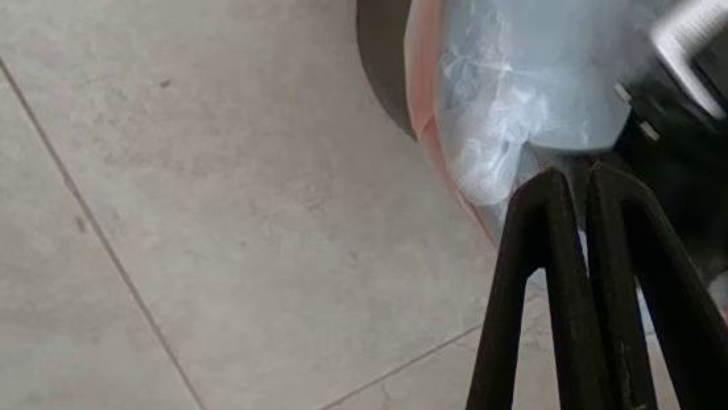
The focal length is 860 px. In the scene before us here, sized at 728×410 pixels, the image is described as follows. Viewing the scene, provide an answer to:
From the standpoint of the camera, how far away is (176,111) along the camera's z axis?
1.873 feet

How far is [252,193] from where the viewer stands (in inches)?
23.25

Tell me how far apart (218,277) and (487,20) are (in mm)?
360

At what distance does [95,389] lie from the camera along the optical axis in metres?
0.598

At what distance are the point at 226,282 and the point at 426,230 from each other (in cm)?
14.3

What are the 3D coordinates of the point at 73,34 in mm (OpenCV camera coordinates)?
(-170, -101, 551)

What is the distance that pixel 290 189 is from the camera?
0.596 metres

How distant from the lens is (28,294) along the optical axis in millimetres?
577

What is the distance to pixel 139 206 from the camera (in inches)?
22.78

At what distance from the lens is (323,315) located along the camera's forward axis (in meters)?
0.619

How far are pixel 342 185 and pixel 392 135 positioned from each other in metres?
0.049

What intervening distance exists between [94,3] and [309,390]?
0.293m

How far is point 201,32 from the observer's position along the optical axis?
564 millimetres

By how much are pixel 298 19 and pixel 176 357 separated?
0.792 ft

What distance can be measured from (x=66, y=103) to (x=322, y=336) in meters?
0.225

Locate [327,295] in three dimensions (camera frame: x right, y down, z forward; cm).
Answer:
(-2.3, 6.5, 61.6)

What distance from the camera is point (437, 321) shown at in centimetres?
63.8

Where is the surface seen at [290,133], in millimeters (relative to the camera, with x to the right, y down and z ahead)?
(-46, -47, 588)
